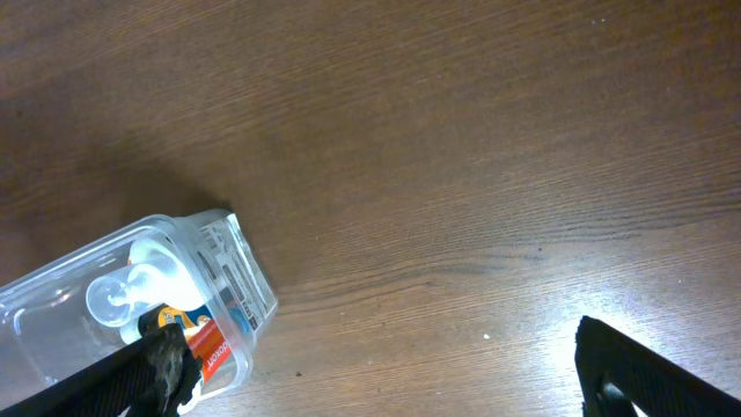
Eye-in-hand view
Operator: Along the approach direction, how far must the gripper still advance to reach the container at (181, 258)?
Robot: 5.4 in
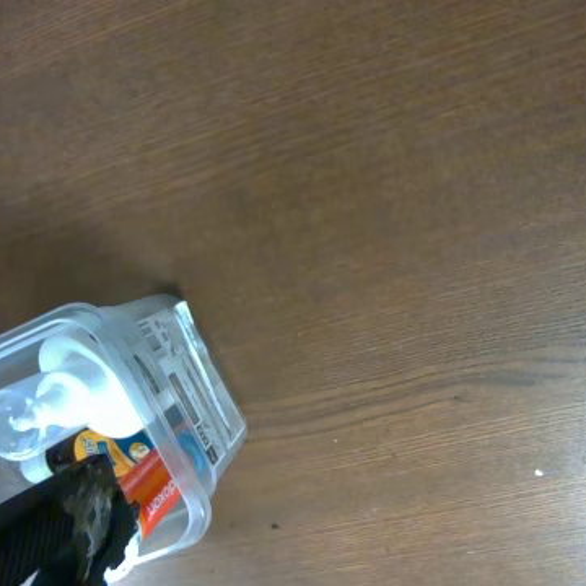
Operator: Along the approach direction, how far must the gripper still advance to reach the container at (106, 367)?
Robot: 5.4 in
